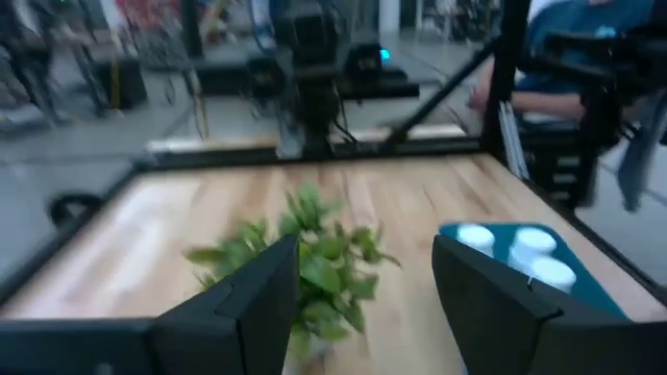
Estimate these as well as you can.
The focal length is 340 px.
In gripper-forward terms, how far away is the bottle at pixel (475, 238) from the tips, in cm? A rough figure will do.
approx. 21 centimetres

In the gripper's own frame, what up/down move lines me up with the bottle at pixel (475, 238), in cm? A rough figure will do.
11 centimetres down

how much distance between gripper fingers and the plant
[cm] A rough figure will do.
approx. 13 centimetres

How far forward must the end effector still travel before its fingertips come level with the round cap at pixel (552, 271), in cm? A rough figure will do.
approx. 16 centimetres

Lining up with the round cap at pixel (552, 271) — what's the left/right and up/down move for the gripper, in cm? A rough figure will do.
18 centimetres to the right, then 11 centimetres down

